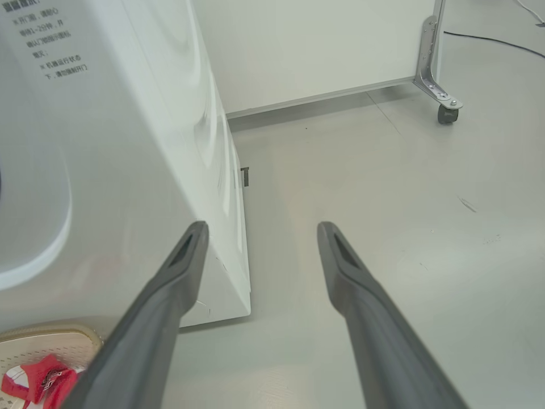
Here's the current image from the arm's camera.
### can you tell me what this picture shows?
a robot gripper's two open grey fingers are over a pale grey floor, with a white front-loading washing machine on the left, a basket with some red and white fabric at the bottom left, and a white panel on a wheeled stand at the back.

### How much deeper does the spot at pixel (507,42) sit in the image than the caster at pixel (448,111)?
34.4 cm

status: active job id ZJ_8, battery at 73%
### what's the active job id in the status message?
the active job id is ZJ_8.

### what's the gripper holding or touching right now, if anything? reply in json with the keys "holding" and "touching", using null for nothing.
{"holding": null, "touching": null}

